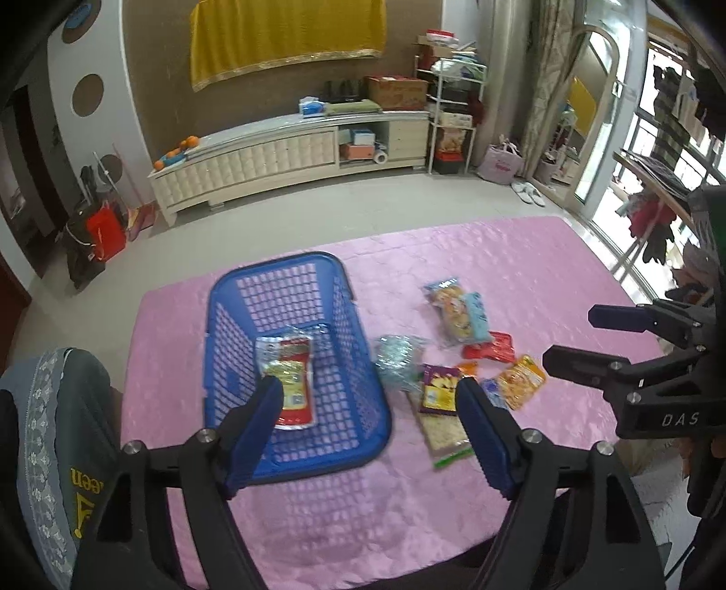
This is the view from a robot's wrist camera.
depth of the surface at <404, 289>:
47.1 centimeters
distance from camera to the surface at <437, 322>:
42.9 centimeters
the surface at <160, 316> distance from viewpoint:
42.7 centimeters
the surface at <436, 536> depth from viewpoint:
23.6 centimeters
